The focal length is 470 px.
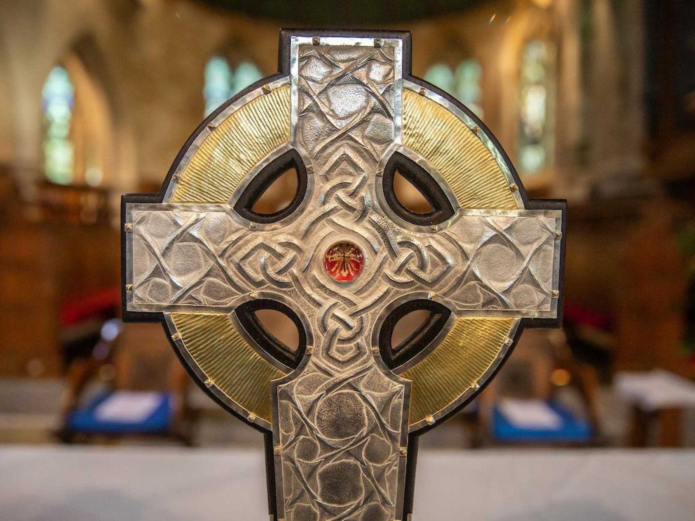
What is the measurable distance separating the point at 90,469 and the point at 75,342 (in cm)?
354

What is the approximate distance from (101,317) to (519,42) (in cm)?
585

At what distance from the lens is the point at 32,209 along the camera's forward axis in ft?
13.8

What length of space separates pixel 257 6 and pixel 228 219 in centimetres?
613

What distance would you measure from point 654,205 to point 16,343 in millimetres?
5499

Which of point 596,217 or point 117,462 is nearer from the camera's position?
point 117,462

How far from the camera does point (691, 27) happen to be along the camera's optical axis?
3.93 m

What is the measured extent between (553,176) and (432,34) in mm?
2141

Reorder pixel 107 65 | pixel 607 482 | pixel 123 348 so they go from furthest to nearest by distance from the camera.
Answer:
pixel 107 65
pixel 123 348
pixel 607 482

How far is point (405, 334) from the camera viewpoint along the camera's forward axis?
2.54 m

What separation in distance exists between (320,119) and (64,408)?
2.06 m

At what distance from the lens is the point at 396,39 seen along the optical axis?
77cm

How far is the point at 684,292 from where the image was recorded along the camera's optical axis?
11.2 ft

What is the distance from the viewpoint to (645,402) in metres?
2.20

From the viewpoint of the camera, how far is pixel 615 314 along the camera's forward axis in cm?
384

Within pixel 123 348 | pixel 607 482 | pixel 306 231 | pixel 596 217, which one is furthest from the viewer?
pixel 596 217

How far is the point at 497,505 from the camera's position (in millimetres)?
1102

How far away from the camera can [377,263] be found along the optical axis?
80cm

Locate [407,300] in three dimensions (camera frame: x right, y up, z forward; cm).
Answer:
(10, -7, 80)

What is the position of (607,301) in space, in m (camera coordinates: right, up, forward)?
(2.31, -0.37, 4.16)

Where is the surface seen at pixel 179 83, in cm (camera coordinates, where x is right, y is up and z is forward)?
(-214, 226, 590)

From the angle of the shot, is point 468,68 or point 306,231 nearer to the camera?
point 306,231
